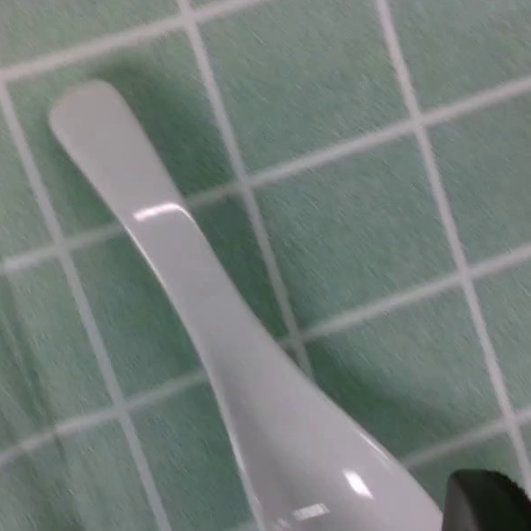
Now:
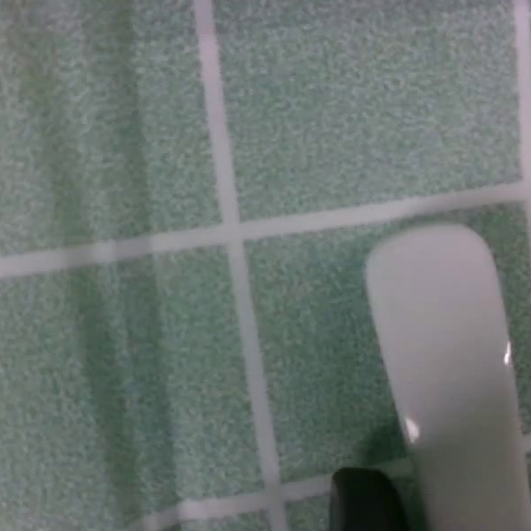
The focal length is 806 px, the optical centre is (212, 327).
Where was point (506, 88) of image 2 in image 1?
out of view
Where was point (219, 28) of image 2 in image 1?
out of view
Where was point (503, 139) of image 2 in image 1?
out of view
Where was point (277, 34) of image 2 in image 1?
out of view
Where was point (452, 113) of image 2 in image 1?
out of view
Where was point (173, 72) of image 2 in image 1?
out of view
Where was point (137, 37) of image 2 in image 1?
out of view
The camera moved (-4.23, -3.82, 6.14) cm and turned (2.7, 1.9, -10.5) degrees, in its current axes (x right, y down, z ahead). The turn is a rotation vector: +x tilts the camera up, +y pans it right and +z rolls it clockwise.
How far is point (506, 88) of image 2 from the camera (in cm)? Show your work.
Match in image 1: out of view, so can't triangulate
Depth by eye ~ 10.8 cm
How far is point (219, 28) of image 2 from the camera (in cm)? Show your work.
Match in image 1: out of view, so can't triangulate
Depth by eye ~ 9.9 cm
